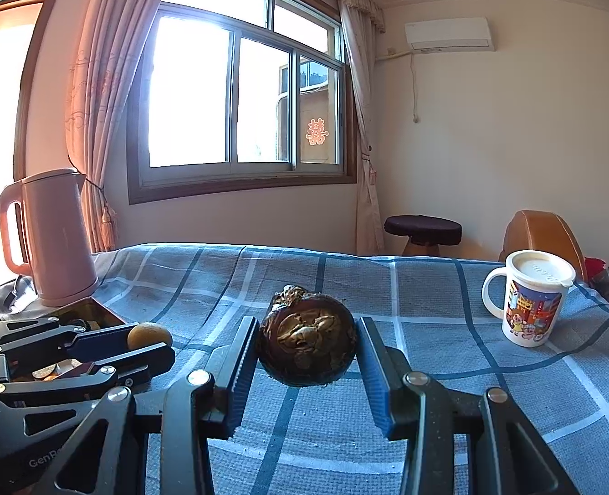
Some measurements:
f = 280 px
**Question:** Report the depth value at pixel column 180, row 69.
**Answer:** Roughly 114.9 cm from the viewpoint.

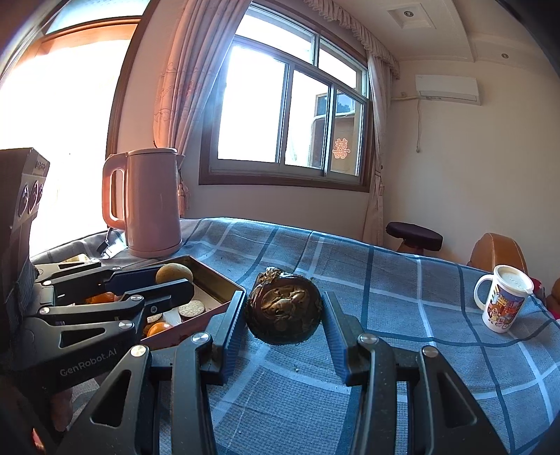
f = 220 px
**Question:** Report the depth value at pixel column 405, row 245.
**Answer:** Roughly 183.7 cm from the viewpoint.

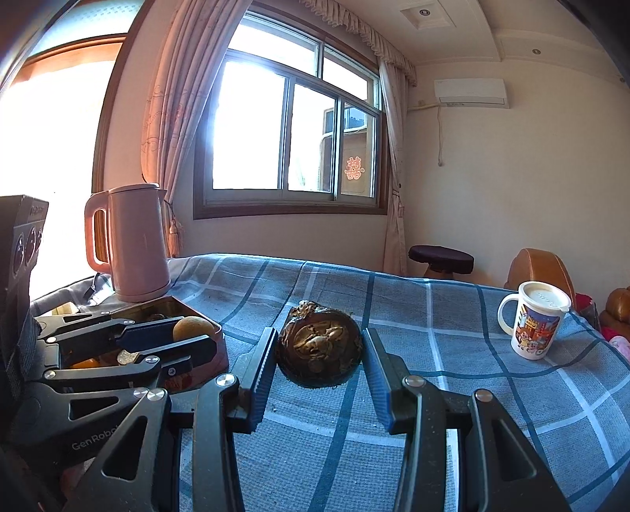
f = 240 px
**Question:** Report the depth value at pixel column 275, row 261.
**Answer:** Roughly 47.8 cm from the viewpoint.

